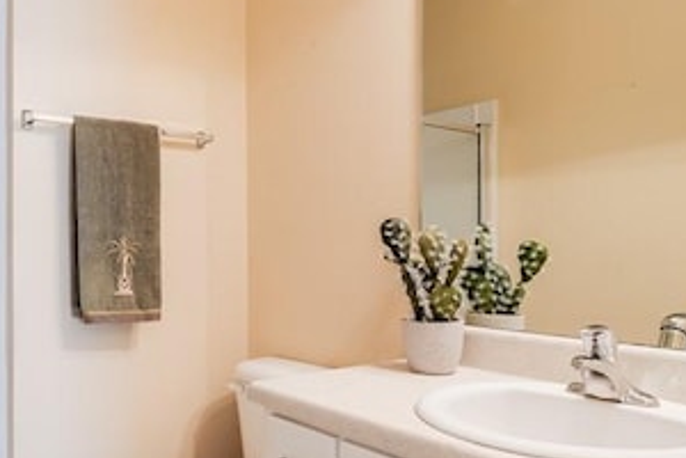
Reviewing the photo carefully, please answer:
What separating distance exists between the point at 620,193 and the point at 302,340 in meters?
1.01

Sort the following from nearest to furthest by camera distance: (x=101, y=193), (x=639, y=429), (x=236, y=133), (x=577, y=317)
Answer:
(x=639, y=429)
(x=577, y=317)
(x=101, y=193)
(x=236, y=133)

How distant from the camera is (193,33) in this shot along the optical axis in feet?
6.70

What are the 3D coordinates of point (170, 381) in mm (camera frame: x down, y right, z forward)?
(513, -587, 1895)

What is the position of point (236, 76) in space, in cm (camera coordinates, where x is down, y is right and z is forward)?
(-55, -40, 217)

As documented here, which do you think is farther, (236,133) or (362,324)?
(236,133)

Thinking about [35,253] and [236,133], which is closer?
[35,253]

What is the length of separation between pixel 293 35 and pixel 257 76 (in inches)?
8.5

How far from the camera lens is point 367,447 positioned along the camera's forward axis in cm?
102

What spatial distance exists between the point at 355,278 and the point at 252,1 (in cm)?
111

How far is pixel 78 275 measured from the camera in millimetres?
1625

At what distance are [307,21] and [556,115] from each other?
0.89 meters

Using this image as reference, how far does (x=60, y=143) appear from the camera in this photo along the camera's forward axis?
65.8 inches

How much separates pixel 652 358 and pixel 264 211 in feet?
4.10

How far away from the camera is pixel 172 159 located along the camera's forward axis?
1.95 metres

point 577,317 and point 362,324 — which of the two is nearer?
point 577,317

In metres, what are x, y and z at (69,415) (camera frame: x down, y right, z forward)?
(0.56, -0.83, 1.63)

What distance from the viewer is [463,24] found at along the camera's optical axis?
1615 millimetres

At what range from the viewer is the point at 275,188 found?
81.5 inches

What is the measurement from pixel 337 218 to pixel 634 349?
2.84 ft

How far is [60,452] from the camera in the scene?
1606mm

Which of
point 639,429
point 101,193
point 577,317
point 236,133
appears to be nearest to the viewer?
point 639,429

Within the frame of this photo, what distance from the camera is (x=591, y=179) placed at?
1.41 m
